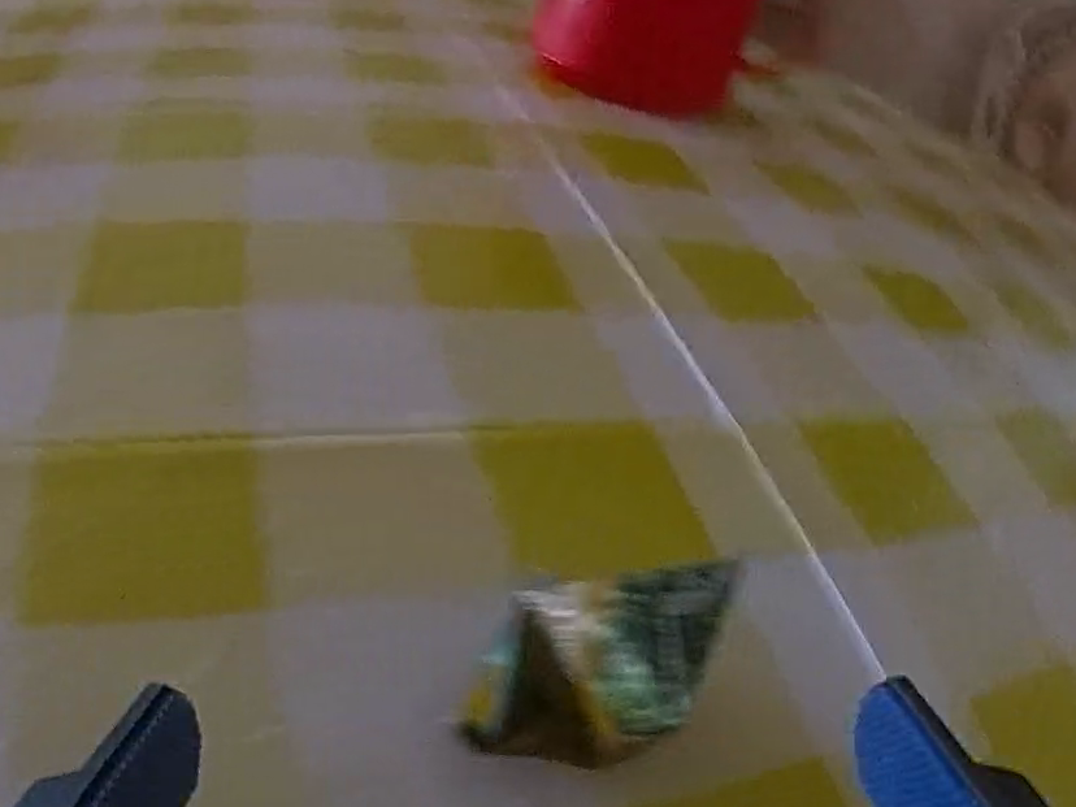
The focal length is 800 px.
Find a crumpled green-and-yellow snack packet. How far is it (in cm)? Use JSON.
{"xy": [597, 668], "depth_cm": 14.1}
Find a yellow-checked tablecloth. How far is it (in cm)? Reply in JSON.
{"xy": [222, 523], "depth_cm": 17.5}
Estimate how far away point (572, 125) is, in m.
0.410
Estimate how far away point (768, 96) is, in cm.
57.4
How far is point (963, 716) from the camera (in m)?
0.184
